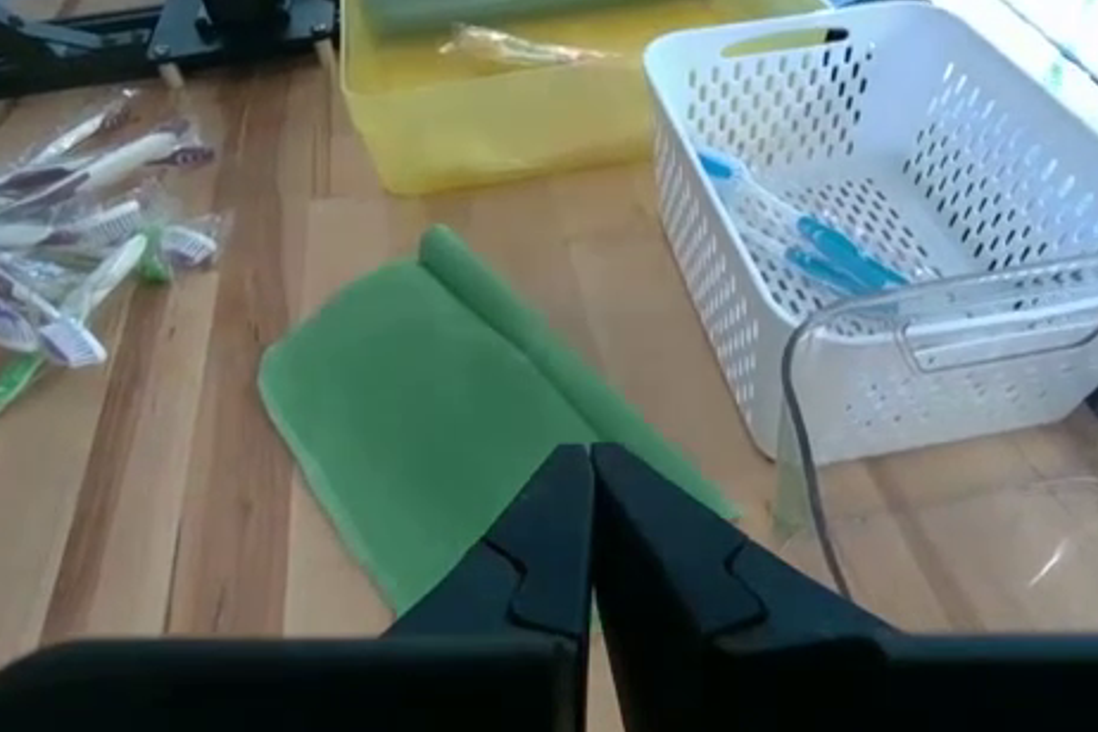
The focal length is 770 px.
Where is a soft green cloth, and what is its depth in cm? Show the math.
Pixel: (428, 388)
Edges: (348, 542), (585, 367)
Span in the image = sqrt((585 - 348)^2 + (542 - 367)^2) = 295 px
Actual span: about 11.3 cm
Distance from the camera = focal length * actual span / span in the image = 770 * 11.3 / 295 = 29.5 cm
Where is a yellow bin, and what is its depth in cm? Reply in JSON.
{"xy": [467, 122], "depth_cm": 39.0}
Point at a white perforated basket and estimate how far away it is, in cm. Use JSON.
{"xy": [882, 120], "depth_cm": 38.8}
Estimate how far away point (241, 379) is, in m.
0.344
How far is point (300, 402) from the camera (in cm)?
32.7
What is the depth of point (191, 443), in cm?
32.1
